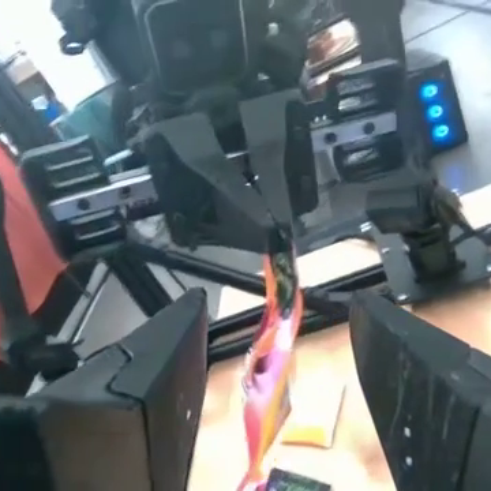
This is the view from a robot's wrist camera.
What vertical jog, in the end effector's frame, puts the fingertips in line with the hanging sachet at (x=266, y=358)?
0.031 metres down.

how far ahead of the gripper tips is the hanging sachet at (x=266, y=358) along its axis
0.028 metres forward.

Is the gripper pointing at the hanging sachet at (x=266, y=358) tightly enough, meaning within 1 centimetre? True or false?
false

